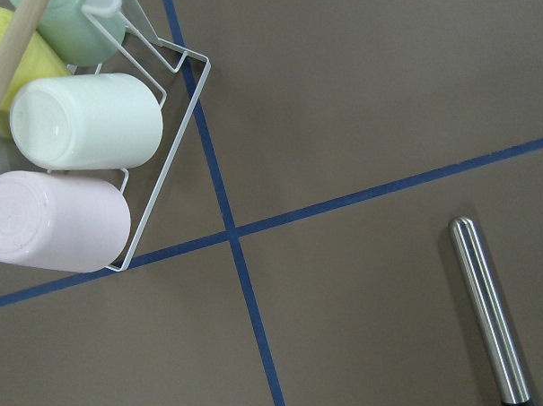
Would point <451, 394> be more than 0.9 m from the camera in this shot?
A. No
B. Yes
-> A. No
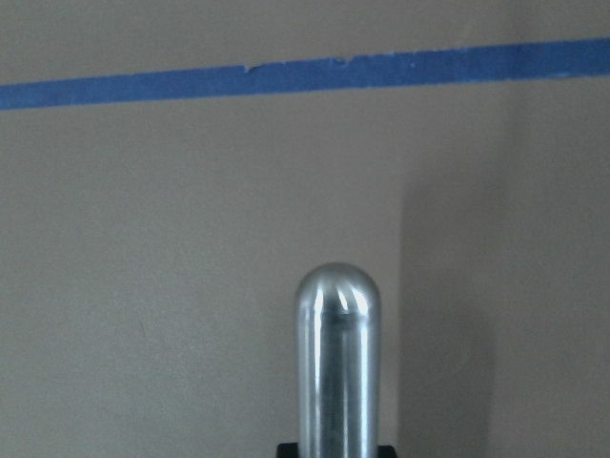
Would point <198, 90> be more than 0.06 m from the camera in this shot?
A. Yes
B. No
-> A. Yes
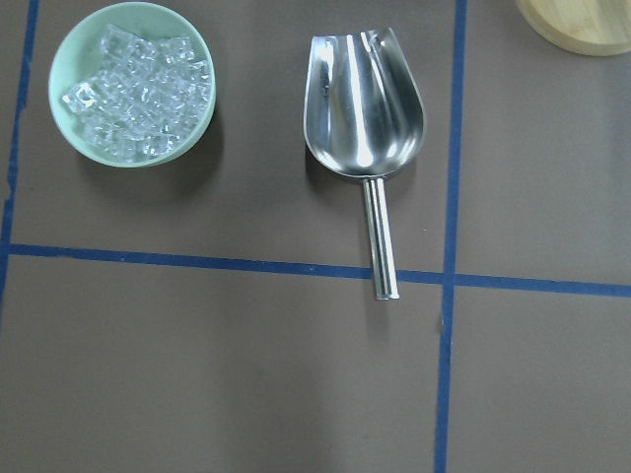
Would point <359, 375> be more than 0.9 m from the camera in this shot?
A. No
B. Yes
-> A. No
